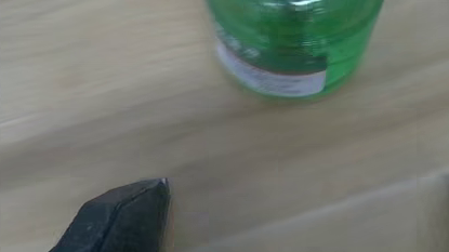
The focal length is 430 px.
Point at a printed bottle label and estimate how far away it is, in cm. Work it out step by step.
Pixel: (269, 83)
Endpoints: (221, 60), (322, 90)
Size in the image = √((322 − 221)² + (90 − 60)²) = 105 px
Actual size ≈ 2.7 cm
Distance from the camera = focal length × actual size / size in the image = 430 × 2.7 / 105 = 11.1 cm
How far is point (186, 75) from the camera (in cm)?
11.8
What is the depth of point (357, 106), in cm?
11.5
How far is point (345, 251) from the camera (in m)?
0.103
